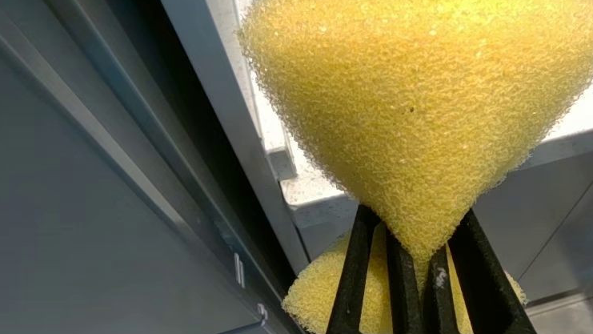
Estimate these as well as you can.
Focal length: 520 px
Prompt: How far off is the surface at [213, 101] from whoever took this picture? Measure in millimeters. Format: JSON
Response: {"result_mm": 294}

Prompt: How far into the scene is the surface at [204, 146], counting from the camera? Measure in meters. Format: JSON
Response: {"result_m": 0.345}

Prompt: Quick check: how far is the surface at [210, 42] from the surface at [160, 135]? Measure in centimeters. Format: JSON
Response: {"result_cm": 5.6}

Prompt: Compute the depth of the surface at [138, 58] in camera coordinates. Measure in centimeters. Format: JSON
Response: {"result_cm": 26.7}

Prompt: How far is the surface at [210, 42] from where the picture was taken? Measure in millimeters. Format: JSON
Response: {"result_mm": 260}

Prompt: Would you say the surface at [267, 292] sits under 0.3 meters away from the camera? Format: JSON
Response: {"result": false}

